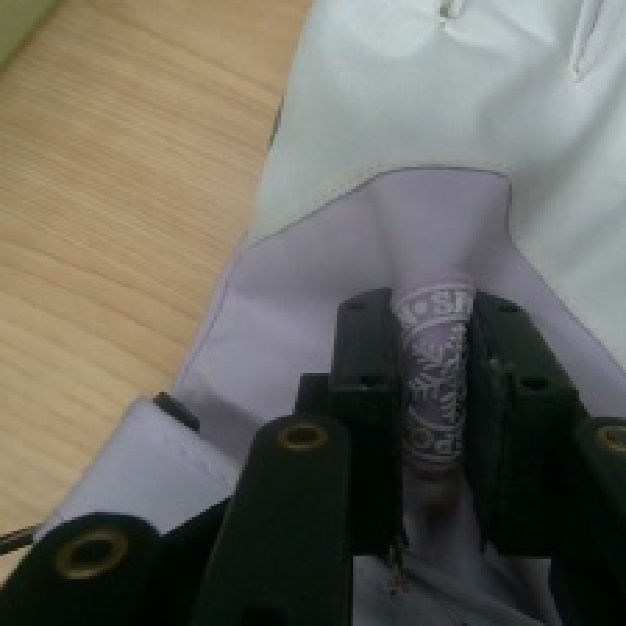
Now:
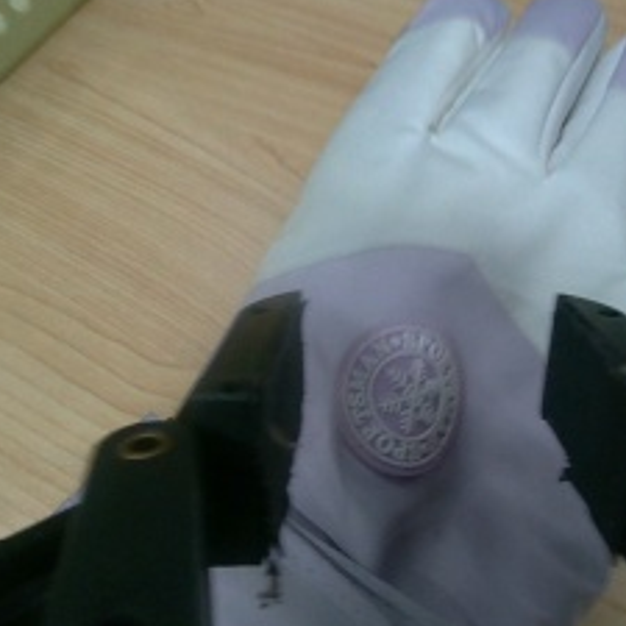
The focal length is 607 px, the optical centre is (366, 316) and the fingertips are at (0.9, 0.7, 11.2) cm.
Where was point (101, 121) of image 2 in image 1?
[164, 69]
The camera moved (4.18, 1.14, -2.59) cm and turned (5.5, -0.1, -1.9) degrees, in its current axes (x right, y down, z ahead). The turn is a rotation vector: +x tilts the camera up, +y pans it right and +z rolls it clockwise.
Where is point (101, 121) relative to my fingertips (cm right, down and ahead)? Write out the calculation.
In image 1: (164, 69)
Lens distortion: small
Corrected for the turn = (164, 69) rotated by (-5.5, 0.1, 1.9) degrees = (179, 128)
Disparity in x = 179 - 101 = 78 px
Pixels from centre = 179 - 366 = -187 px
Depth = (focal length × move right - pixels from centre × move ahead) / disparity = (607 × 4.18 - (-187) × (-2.59)) / 78 = (2537.26 - 484.33) / 78 = 2052.93 / 78 = 26.3 cm
Right of the camera = (x - centre x) × depth / focal length = (101 - 366) × 26.3 / 607 = -11.5 cm
Down from the camera = (y - centre y) × depth / focal length = (121 - 316) × 26.3 / 607 = -8.4 cm
From the fingertips = (right, down, depth) - fingertips = (-11.5, -8.4, 26.3) - (0.9, 0.7, 11.2) = (-12.4, -9.1, 15.1) cm
Between the fingers? no
